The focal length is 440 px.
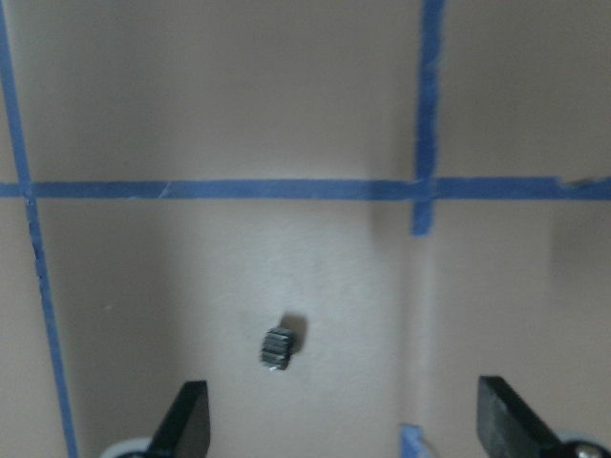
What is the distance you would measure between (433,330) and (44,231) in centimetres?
24.1

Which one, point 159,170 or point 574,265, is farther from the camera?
point 159,170

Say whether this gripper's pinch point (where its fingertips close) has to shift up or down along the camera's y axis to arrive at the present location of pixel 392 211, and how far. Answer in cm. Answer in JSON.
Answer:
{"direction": "up", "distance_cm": 6.7}

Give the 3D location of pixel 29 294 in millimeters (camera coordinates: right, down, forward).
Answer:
(-189, 46, 294)

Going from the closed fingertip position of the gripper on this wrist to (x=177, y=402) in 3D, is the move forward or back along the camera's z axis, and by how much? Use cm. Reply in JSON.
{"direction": "back", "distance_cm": 3.1}

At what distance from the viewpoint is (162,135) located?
236mm

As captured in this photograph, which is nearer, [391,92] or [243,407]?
[391,92]

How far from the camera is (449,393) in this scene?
0.220 m

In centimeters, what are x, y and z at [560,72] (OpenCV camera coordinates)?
(9.9, -6.1, 17.5)

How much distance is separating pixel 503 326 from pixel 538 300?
0.020 metres

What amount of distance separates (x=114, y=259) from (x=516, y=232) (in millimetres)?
221

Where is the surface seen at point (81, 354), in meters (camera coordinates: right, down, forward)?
(-0.152, 0.085, 0.292)

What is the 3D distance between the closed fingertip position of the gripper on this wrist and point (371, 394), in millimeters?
82

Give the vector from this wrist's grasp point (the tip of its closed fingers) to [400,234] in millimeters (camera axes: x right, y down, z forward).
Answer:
(31, -56, 49)

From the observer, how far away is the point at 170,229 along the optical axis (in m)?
0.248

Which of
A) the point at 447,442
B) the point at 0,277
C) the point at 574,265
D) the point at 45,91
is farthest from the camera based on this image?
the point at 0,277

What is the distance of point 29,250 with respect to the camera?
285mm

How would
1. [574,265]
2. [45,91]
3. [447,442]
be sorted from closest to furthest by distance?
[574,265], [447,442], [45,91]

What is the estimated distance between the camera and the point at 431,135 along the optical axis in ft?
0.638

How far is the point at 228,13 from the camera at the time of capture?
0.688ft

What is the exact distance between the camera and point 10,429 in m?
0.334

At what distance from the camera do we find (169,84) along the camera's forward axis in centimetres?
22.8

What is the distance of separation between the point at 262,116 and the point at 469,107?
0.096 m

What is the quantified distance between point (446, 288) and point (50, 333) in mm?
259

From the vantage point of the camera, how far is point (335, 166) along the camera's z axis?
211 millimetres

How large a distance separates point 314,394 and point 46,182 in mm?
204
